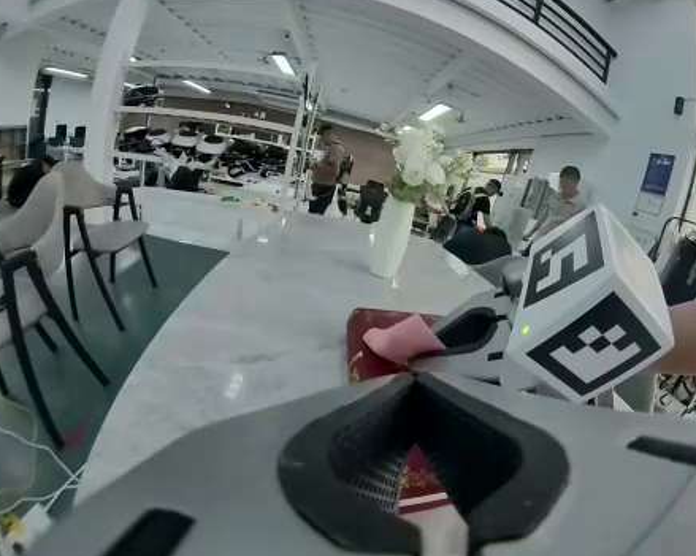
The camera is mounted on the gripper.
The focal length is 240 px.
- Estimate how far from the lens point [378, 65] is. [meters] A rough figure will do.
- Roughly 2.82 meters.
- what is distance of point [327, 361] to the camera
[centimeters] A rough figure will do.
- Roughly 28 centimeters.
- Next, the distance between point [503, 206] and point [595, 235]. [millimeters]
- Roughly 3873 millimeters.
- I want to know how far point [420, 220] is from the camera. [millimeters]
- Roughly 4388 millimeters.
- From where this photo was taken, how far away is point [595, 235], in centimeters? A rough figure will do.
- Roughly 8 centimeters.
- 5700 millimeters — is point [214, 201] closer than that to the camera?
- Yes.
